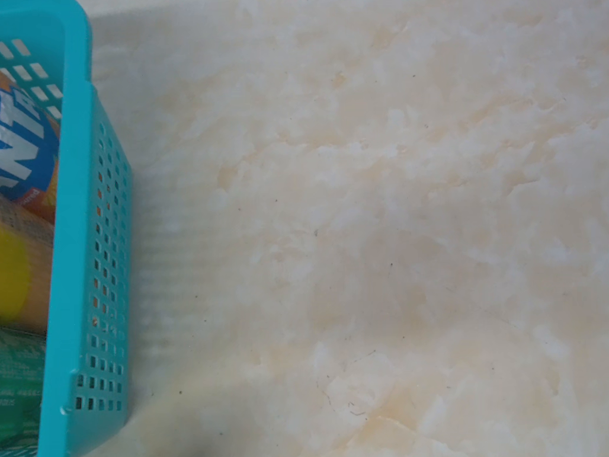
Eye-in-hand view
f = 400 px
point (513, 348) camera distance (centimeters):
23.7
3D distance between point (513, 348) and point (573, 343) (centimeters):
3.7
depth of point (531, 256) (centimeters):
25.5
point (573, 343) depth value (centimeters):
23.1
